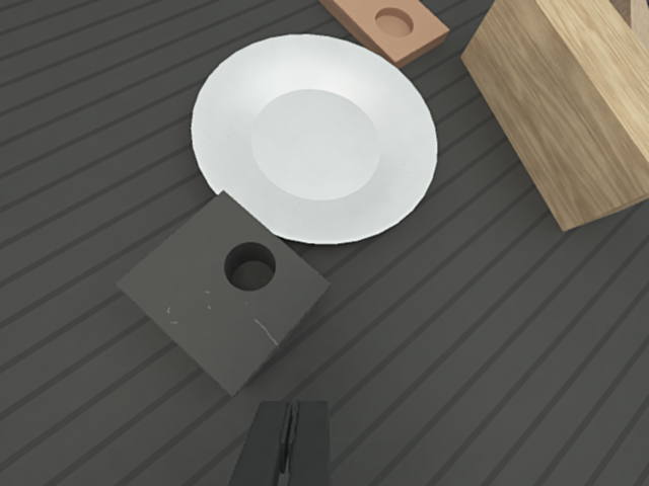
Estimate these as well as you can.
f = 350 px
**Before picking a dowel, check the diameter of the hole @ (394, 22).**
Approx. 3 cm.

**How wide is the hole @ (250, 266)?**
Approx. 2 cm.

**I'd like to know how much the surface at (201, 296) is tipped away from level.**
Approx. 0 degrees.

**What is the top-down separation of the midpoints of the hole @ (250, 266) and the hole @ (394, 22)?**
Approx. 24 cm.

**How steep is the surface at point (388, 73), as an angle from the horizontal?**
Approx. 22 degrees.

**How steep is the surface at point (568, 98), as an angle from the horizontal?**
Approx. 90 degrees.

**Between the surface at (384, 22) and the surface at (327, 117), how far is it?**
Approx. 11 cm.

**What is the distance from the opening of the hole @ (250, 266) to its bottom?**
Approx. 3 cm.

